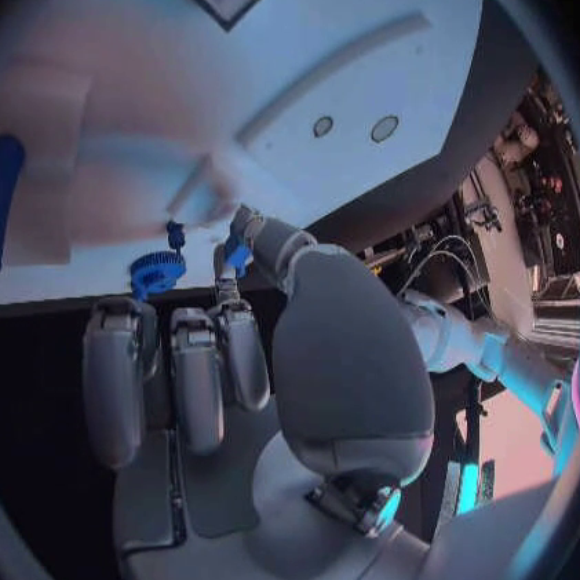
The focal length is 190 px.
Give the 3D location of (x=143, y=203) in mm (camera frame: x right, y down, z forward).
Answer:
(-92, -45, 90)

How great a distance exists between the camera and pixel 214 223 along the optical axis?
0.462 ft

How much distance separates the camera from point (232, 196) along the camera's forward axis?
121 millimetres

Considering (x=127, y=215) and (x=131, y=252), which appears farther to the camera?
(x=131, y=252)

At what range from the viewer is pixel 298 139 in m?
0.094

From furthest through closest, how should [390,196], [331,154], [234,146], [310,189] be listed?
[390,196]
[310,189]
[331,154]
[234,146]

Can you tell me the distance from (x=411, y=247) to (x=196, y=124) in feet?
4.495

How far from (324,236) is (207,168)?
0.235 m

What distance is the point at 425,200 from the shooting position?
0.311 m

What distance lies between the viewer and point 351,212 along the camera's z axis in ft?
0.821

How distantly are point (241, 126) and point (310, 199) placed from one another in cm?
10.1

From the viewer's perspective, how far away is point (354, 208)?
0.790 feet

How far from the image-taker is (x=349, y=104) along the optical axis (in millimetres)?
79

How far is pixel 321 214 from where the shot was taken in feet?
0.706

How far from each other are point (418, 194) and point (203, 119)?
1.113 ft

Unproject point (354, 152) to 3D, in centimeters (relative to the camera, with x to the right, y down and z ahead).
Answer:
(5.0, -8.2, 12.0)

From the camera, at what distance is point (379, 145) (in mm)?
119

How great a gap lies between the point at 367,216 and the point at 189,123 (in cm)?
28.9

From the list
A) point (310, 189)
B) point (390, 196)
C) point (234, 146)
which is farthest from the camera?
point (390, 196)

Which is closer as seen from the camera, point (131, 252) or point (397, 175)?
point (131, 252)

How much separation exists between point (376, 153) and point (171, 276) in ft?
0.699

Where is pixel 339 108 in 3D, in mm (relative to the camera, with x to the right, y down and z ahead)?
(28, -77, 80)

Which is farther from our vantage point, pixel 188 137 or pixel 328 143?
pixel 328 143
